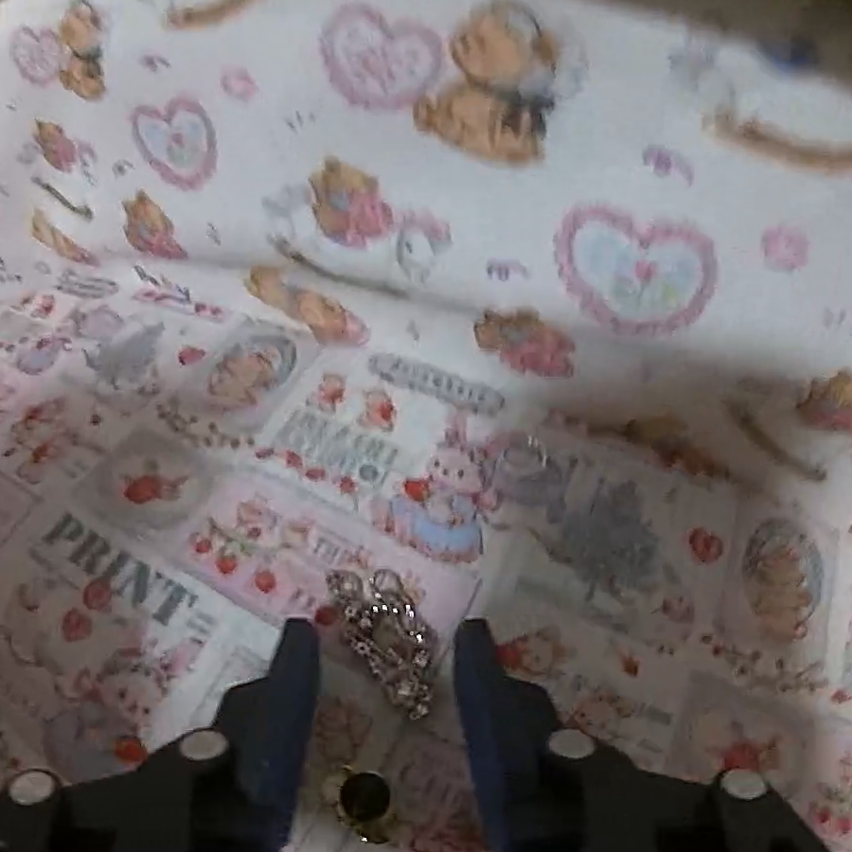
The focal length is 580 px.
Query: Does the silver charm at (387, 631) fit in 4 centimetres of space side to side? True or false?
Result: True.
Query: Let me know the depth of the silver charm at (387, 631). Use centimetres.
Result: Maybe 13.3 centimetres.
